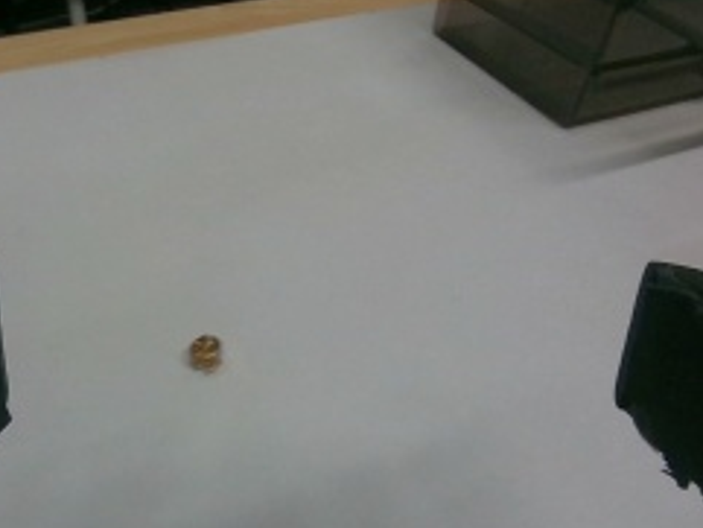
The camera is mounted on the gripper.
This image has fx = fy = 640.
Q1. Is the point at (x=357, y=494) farther from the camera than the point at (x=301, y=18), or is it the other way around? Reply in plain English.
A1. Of the point at (x=357, y=494) and the point at (x=301, y=18), the camera is farther from the point at (x=301, y=18).

Q2. I'd like the distance from the camera to the small brass-coloured nut. Reply in plain English.
A2. The distance from the camera to the small brass-coloured nut comes out to 0.227m.

Q3. If I'm looking through this camera, how far away is the point at (x=634, y=18)? Reply in plain English.
A3. Relative to the camera, the point at (x=634, y=18) sits at a depth of 0.341m.

